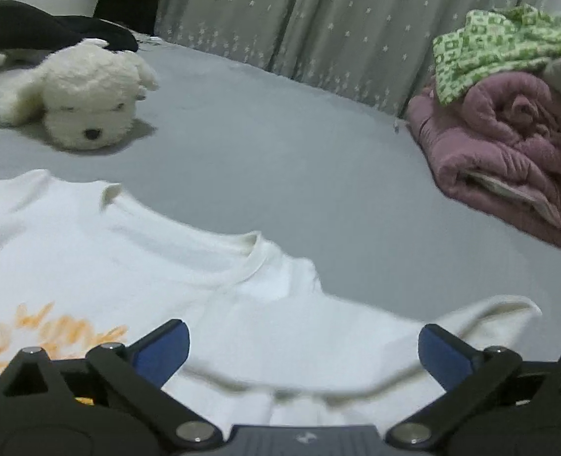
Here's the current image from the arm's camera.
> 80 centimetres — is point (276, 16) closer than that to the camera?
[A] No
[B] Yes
A
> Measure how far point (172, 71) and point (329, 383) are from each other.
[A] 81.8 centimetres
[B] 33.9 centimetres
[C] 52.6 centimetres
A
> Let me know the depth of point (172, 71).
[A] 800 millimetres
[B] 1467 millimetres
A
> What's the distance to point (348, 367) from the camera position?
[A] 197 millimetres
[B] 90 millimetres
A
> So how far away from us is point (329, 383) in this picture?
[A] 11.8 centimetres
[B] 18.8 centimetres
B
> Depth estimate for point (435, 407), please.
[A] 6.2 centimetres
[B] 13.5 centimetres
A
